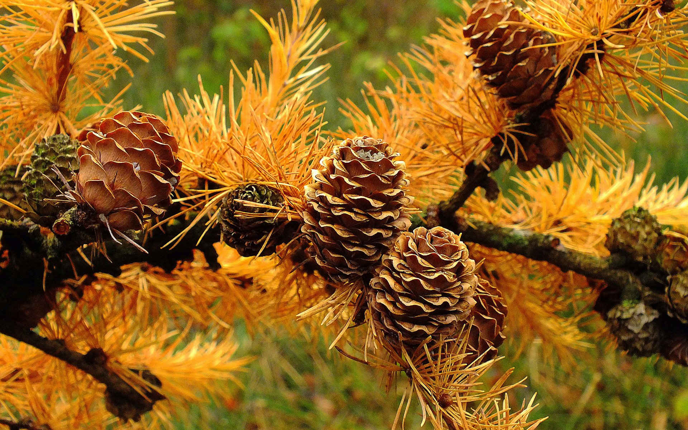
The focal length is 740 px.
Question: Looking at this photo, what's the depth of the cluster of cones at (378, 249)?
(A) 0.278 m
(B) 0.174 m
(C) 0.069 m
(D) 0.109 m
Answer: B

Question: What depth does the camera see the pine cone at (355, 208) at?
(A) 0.035 m
(B) 0.077 m
(C) 0.167 m
Answer: C

Question: I want to know how far the small green cone bud at (47, 173) is from the camera.
(A) 0.174 m
(B) 0.317 m
(C) 0.095 m
(D) 0.579 m
Answer: A

Question: Give your best guess for how wide the pine cone at (355, 208) is. (in metres)
Answer: 0.025 m

Question: Which is larger when measured along its greatest length, the cluster of cones at (378, 249) or the small green cone bud at (47, 173)?
(A) the small green cone bud
(B) the cluster of cones
Answer: B

